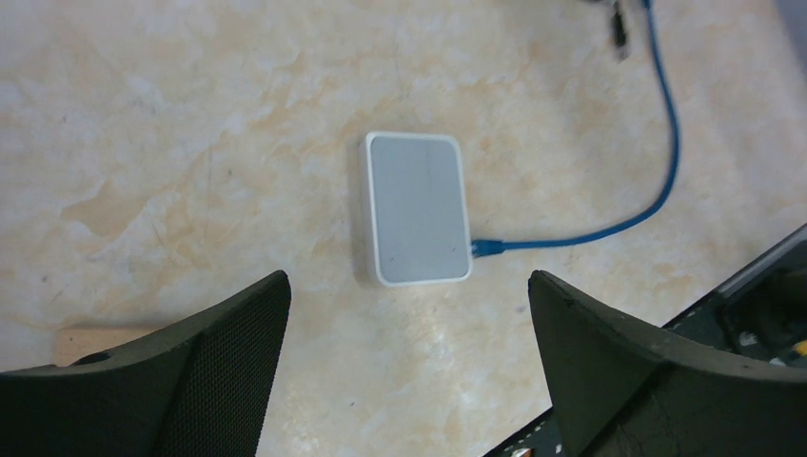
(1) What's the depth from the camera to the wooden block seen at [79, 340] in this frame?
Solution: 20.5 cm
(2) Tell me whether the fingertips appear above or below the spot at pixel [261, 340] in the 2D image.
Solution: above
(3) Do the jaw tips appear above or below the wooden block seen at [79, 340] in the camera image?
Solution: above
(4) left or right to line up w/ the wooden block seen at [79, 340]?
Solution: left
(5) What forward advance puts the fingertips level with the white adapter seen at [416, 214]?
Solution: 10.4 cm
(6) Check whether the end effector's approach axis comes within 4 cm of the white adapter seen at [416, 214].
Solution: no
